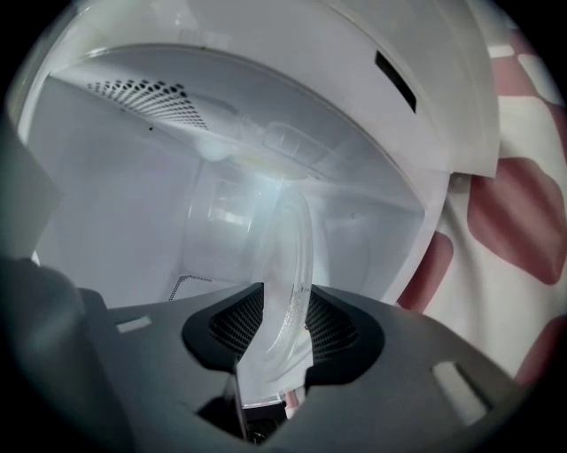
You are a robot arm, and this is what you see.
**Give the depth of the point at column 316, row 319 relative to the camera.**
It's roughly 8.0 cm from the lens.

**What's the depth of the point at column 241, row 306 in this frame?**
Somewhere near 7.3 cm.

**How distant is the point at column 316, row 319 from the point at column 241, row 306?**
My estimate is 5.2 cm.

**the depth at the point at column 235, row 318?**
The camera is 6.7 cm from the point at column 235, row 318.

